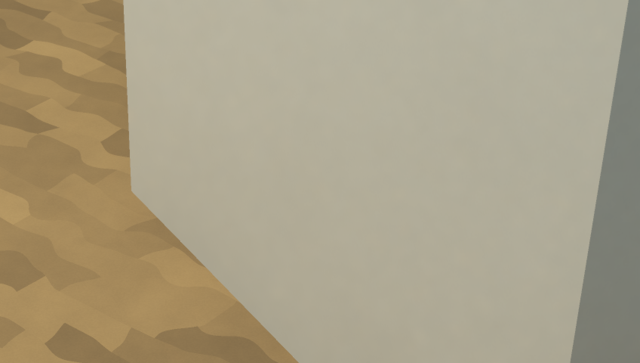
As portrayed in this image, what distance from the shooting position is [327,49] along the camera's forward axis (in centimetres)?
45.6

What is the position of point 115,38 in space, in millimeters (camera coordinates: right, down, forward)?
(-123, -87, 803)

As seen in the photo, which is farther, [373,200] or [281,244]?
[281,244]

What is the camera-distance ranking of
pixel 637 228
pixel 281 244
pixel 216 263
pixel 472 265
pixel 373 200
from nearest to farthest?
pixel 637 228 < pixel 472 265 < pixel 373 200 < pixel 281 244 < pixel 216 263

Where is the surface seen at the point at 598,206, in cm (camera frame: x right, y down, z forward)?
(7.5, 0.7, 35.7)

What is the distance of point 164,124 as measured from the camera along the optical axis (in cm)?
59.2

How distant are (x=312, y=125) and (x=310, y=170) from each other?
0.75 inches

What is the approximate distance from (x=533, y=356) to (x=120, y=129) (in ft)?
1.173

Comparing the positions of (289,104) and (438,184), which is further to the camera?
(289,104)

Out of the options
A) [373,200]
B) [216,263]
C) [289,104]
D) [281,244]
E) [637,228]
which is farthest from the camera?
[216,263]

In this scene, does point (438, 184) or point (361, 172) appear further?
point (361, 172)

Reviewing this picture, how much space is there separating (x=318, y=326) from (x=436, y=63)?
0.147 meters

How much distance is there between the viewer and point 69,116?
71.3 centimetres

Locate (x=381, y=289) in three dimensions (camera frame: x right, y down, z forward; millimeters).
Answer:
(22, 38, 464)

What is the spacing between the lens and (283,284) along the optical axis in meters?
0.530

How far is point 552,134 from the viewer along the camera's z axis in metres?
0.364

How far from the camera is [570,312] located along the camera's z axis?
1.237ft

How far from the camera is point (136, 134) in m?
0.623

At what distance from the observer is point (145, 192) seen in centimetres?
63.2

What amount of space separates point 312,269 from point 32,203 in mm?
188

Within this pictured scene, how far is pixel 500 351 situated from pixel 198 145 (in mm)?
201

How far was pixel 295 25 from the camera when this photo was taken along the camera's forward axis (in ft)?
1.544

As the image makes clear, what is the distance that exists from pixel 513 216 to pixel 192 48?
205mm
